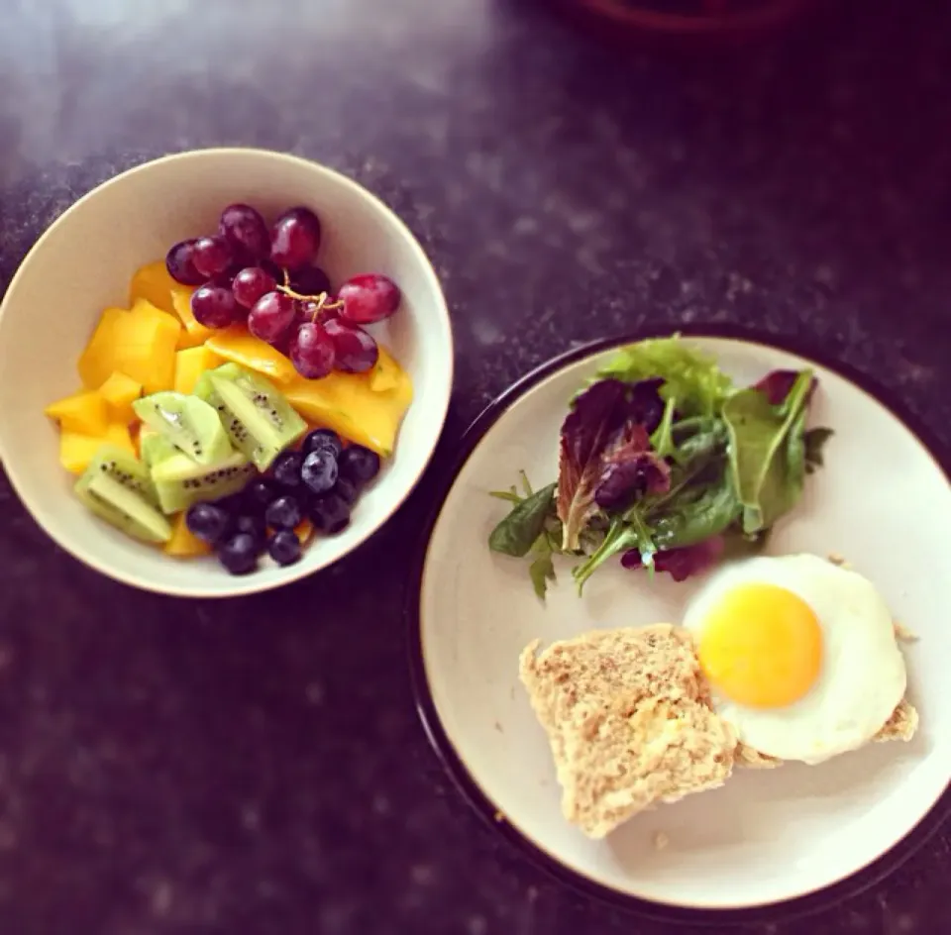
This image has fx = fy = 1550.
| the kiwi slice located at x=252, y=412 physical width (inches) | 1.1 |
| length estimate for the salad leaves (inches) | 5.9 |
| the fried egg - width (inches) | 3.7 |
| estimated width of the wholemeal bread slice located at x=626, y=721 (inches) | 3.2 |
